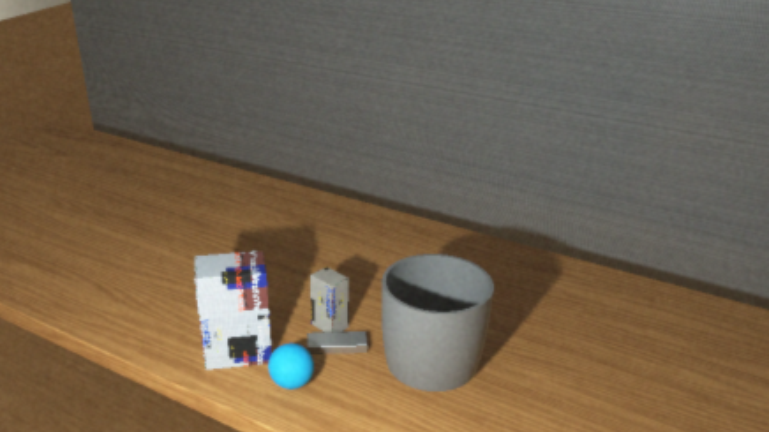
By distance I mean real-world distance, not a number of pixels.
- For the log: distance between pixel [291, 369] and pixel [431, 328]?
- 17 centimetres
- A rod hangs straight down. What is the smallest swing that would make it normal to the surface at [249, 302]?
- 90°
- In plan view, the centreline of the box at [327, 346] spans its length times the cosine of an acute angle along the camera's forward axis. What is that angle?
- 84°
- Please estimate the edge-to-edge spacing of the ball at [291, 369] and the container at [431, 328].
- 9 centimetres
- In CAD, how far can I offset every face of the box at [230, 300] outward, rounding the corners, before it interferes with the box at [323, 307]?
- 7 centimetres
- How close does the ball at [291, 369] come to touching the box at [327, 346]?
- 4 centimetres
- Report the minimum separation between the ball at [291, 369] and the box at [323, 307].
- 8 centimetres
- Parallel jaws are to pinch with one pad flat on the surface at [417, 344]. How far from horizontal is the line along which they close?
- 2°
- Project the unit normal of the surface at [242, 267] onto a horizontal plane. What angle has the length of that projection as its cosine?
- 88°
